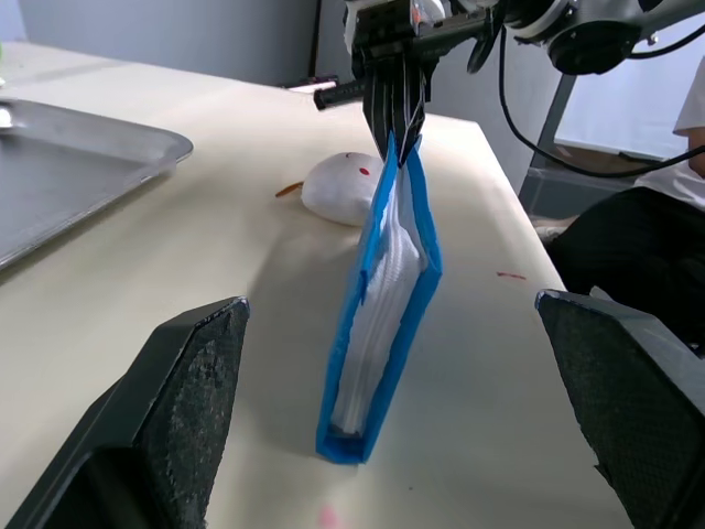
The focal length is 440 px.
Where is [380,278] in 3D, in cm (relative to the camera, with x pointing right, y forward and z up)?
(0.9, 13.5, -0.5)

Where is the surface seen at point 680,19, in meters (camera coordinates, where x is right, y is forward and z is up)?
(0.243, 0.316, 0.181)

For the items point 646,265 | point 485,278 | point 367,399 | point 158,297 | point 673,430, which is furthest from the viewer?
point 646,265

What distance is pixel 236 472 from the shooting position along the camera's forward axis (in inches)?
5.78

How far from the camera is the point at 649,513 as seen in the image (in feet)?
0.22

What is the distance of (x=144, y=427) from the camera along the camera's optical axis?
5.7cm

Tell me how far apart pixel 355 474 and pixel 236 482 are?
4.1 cm

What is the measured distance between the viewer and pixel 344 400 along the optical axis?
0.14m

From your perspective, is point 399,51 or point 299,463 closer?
point 299,463

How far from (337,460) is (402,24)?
222 millimetres

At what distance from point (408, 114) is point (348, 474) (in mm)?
181

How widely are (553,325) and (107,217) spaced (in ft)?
0.92

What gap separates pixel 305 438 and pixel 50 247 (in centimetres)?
19.2

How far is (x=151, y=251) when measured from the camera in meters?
0.26

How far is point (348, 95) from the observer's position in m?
0.29

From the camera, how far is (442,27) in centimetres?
24.4

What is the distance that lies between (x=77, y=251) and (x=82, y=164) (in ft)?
0.47

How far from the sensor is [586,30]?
307 millimetres

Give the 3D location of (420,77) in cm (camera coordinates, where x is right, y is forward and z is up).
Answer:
(4.0, 25.2, 10.8)

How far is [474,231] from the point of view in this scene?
0.34m

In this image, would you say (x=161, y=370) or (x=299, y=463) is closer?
(x=161, y=370)

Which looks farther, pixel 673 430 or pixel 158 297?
pixel 158 297

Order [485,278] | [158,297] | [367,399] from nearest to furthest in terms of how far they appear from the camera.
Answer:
[367,399] < [158,297] < [485,278]
